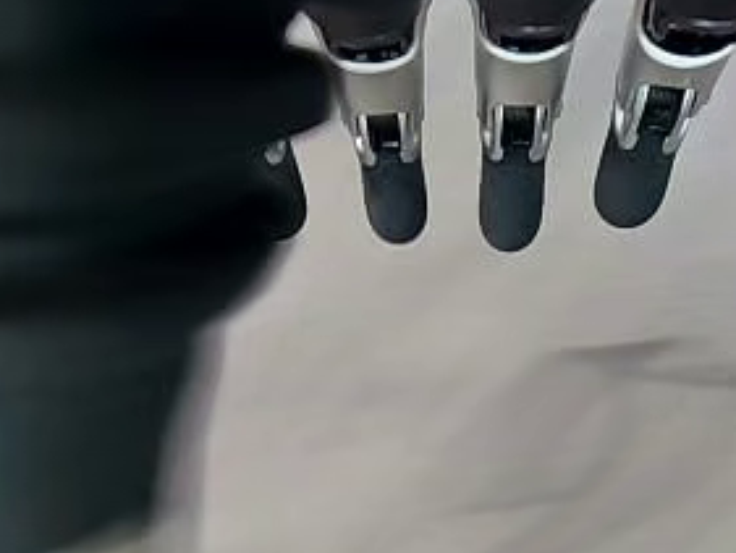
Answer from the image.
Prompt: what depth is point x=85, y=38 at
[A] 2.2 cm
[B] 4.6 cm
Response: [B] 4.6 cm

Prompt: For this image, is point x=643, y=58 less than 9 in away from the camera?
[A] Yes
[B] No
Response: [A] Yes

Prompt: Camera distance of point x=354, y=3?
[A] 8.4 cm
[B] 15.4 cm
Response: [A] 8.4 cm

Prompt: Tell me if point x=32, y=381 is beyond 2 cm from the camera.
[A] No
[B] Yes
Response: [B] Yes

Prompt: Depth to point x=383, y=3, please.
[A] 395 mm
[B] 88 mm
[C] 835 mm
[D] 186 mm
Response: [B] 88 mm

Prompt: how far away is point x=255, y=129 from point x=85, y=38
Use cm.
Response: 1.3 cm.

